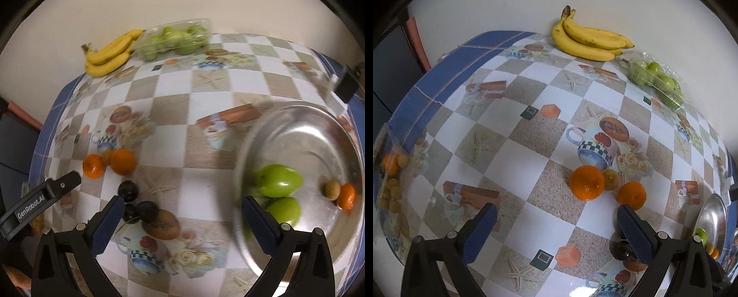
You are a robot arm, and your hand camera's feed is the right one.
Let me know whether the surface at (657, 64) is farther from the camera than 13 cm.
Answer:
Yes
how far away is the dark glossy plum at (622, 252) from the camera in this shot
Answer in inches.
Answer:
4.8 in or so.
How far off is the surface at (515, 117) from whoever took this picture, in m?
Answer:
The depth is 0.207 m.
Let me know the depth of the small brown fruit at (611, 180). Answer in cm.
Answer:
15.7 cm or so.
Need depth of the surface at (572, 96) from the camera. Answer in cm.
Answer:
Close to 23.2 cm.
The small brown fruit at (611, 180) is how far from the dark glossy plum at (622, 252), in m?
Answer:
Around 0.091 m, point to point.
